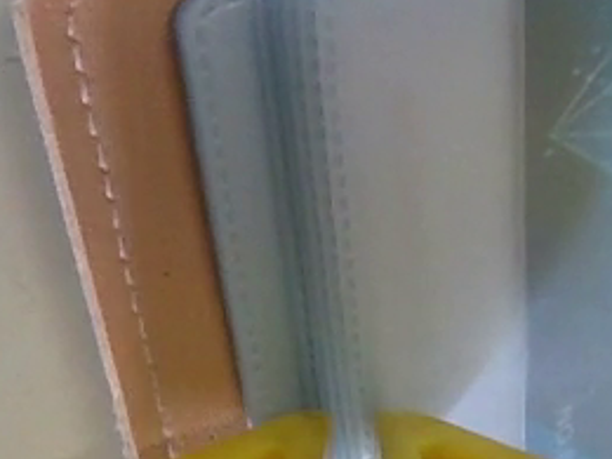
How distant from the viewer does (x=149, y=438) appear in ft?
0.298

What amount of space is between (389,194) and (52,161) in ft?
0.096

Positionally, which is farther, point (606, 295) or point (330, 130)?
point (606, 295)

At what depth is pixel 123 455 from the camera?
0.319 ft

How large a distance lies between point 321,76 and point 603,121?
0.035 metres

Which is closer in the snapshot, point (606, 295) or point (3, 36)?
point (3, 36)

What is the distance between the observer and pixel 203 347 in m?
0.088

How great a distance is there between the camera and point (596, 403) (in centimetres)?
11.2

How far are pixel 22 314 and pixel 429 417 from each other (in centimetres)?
3.9

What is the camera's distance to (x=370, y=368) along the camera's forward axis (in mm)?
91

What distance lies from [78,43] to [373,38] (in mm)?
24

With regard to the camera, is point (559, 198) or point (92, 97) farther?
point (559, 198)

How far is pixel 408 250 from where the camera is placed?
0.087 meters

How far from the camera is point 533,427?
108 millimetres

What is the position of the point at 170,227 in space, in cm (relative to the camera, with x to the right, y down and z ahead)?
(-1.2, 0.0, 8.1)

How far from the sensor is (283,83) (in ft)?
0.249

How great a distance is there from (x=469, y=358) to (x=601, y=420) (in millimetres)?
27

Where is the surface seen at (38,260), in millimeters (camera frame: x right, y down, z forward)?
(-23, 3, 83)

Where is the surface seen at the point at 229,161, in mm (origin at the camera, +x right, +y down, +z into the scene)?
(-6, -6, 79)

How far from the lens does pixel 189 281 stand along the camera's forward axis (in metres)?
0.085
